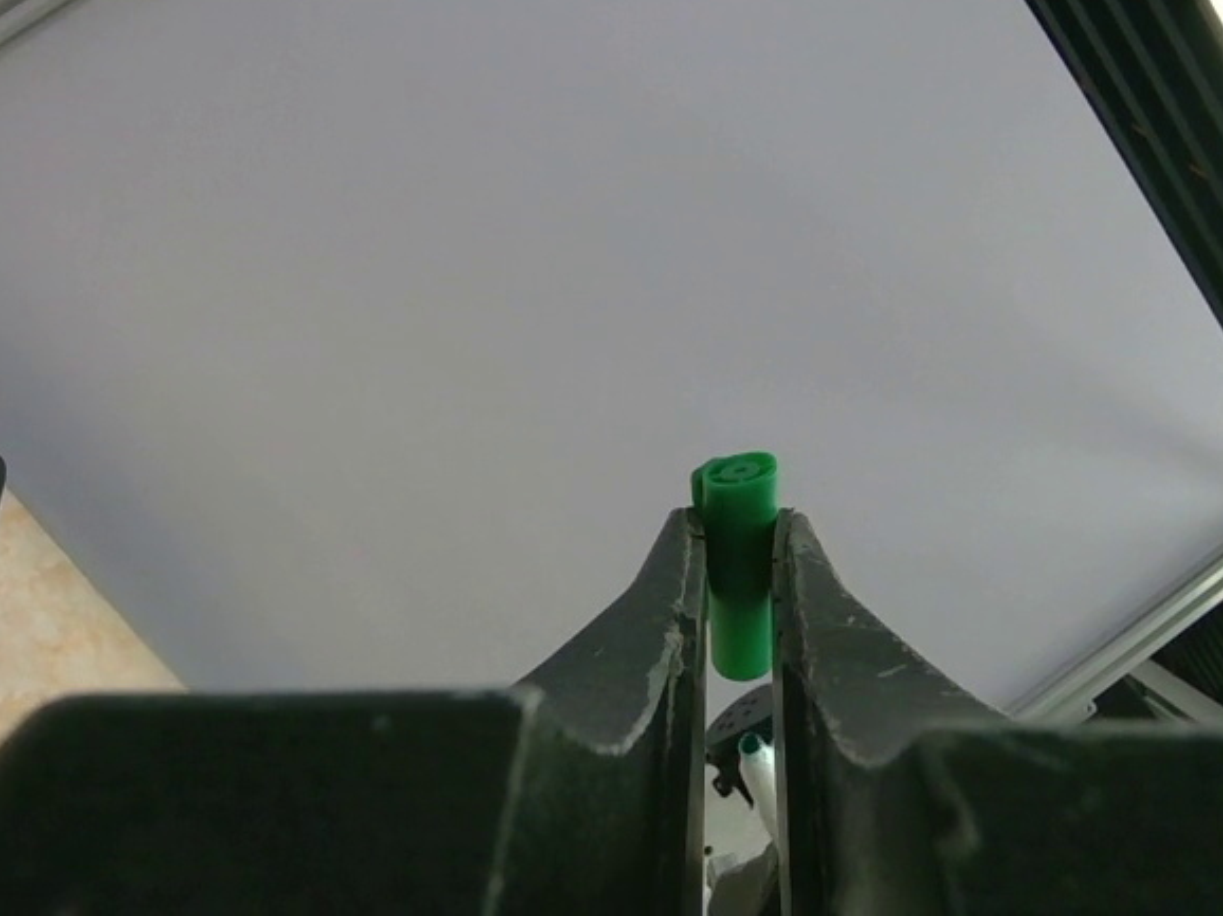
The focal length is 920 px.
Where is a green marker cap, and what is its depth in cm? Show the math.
Location: (741, 557)
Opposite edges: (735, 455), (735, 680)
Size in pixels = 680 − 455 = 225 px
Actual size ≈ 3.8 cm
Distance = focal length × actual size ÷ size in pixels = 920 × 3.8 ÷ 225 = 15.5 cm
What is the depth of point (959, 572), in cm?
89.0
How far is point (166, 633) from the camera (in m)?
0.79
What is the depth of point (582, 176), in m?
0.80
